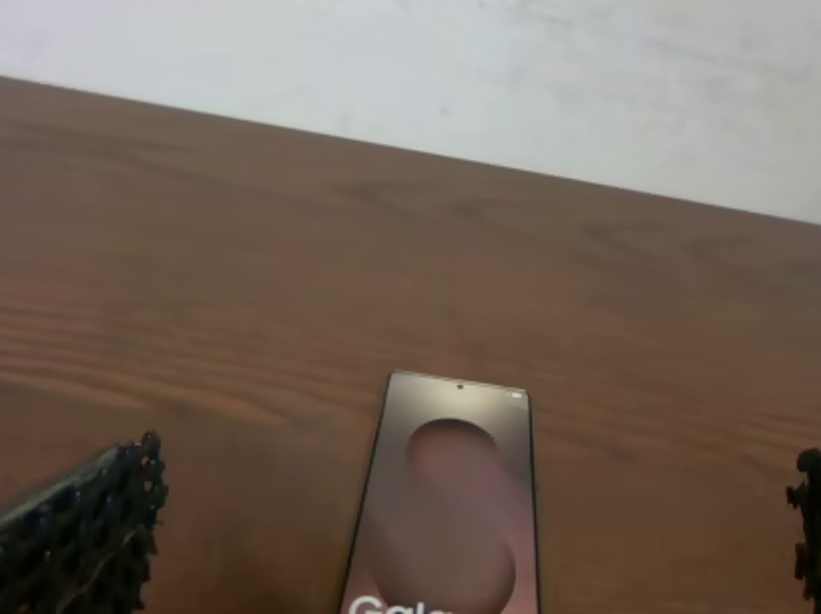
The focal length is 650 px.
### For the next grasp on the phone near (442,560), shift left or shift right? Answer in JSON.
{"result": "left"}

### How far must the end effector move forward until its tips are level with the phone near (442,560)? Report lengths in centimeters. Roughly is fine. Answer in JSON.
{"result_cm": 11}

